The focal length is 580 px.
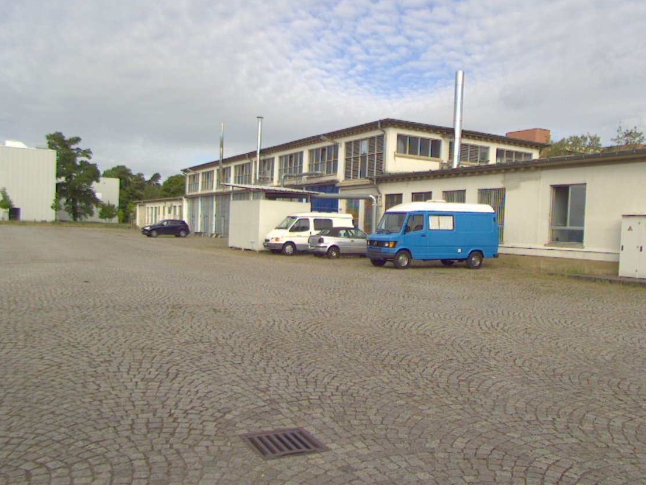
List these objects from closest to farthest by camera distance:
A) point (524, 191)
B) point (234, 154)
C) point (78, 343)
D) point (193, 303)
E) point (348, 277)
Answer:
point (78, 343), point (193, 303), point (348, 277), point (524, 191), point (234, 154)

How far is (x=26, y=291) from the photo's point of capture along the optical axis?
32.3ft

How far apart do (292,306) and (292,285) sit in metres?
2.47

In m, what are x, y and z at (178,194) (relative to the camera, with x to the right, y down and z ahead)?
(-17.30, -5.47, 68.60)

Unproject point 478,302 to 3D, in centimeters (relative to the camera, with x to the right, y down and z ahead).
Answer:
(312, 116, 1158)

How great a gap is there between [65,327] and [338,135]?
3106 centimetres

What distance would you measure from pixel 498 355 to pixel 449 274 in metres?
9.82

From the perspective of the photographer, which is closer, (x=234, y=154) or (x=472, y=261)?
(x=472, y=261)

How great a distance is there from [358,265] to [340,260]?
2358mm

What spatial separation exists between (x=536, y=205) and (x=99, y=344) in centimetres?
2008

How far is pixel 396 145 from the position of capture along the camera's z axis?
33933 millimetres

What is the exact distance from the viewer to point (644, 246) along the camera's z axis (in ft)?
62.1

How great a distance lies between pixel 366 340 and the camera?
7836 millimetres

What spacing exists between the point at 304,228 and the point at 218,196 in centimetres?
3089

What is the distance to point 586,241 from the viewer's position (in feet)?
69.7

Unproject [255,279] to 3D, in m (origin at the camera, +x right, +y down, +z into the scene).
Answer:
(-1.57, 0.83, 13.32)

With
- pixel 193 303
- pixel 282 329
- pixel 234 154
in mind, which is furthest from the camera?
pixel 234 154

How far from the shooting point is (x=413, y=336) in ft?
27.0

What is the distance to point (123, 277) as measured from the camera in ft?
41.3

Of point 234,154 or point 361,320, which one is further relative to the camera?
point 234,154

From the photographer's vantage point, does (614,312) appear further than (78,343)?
Yes

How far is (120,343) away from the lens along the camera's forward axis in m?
6.77

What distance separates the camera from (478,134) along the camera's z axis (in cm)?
3629
